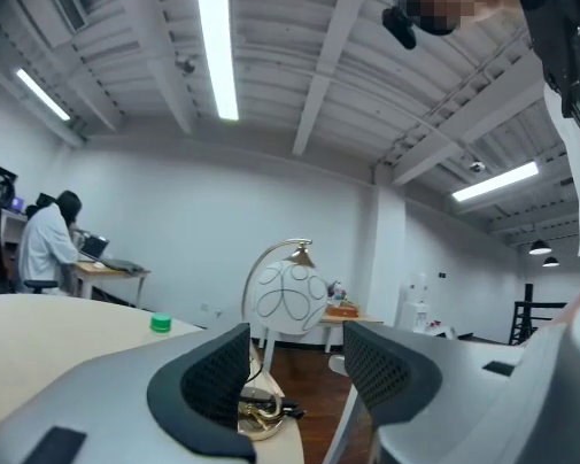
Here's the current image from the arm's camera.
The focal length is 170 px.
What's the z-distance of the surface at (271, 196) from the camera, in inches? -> Approximately 94.7 in.
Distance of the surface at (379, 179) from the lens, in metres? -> Approximately 2.515 m.
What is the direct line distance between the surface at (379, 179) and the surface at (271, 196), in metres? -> Approximately 1.720 m.
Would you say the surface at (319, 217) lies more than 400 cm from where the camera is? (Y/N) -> N.
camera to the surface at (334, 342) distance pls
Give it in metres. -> Approximately 2.200 m.
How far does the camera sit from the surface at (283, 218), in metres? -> Approximately 2.385 m.
